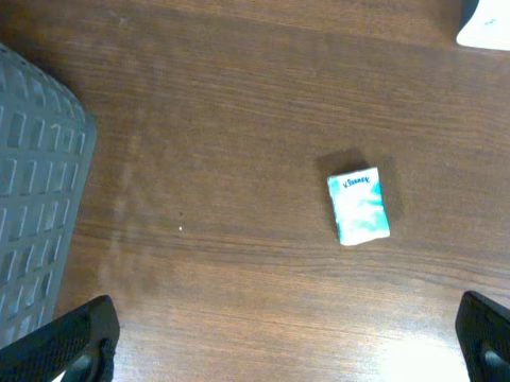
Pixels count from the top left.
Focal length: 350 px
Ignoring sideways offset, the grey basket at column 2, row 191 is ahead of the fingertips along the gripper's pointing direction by 5.8 inches.
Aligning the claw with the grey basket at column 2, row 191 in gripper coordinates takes 8.1 inches left and 1.4 inches down.
